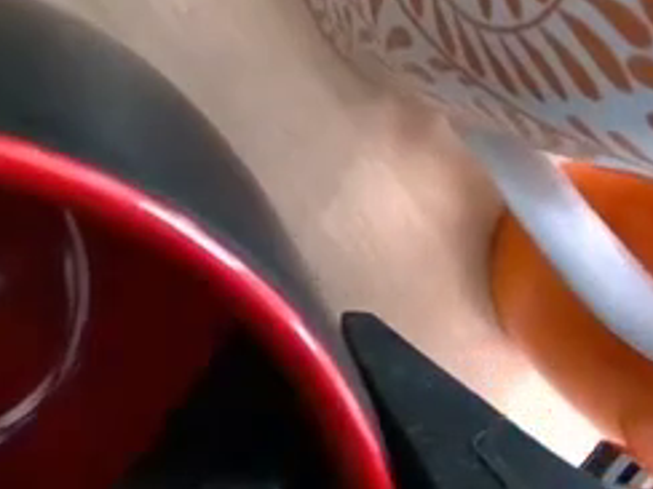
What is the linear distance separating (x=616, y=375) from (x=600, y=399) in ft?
0.043

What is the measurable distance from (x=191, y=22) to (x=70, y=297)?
62 millimetres

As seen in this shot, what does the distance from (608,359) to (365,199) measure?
0.062 metres

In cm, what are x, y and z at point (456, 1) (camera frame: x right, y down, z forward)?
(2.0, -3.7, 13.5)

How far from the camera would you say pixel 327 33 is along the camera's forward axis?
18.5 centimetres

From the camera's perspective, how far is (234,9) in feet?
0.573

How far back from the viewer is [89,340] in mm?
144

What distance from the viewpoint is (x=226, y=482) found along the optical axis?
6.5 cm

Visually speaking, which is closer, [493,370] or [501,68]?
[501,68]

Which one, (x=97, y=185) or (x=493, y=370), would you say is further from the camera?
(x=493, y=370)

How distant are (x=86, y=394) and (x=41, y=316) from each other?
0.015 meters

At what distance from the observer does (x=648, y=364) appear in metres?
0.181

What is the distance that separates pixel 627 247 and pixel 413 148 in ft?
0.176

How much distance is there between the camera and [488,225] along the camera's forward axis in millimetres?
226

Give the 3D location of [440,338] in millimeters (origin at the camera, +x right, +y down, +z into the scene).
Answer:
(28, 23, 226)

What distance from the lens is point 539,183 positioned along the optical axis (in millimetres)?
180

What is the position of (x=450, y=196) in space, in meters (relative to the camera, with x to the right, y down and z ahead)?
(0.030, -0.012, 0.217)

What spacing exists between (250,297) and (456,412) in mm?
25

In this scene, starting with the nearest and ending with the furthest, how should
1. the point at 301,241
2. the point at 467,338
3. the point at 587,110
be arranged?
the point at 587,110 → the point at 301,241 → the point at 467,338

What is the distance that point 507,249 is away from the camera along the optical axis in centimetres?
21.7

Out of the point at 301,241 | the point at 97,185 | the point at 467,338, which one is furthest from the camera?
the point at 467,338

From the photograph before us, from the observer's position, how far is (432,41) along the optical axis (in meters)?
0.148

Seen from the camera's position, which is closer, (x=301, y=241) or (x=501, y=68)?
(x=501, y=68)
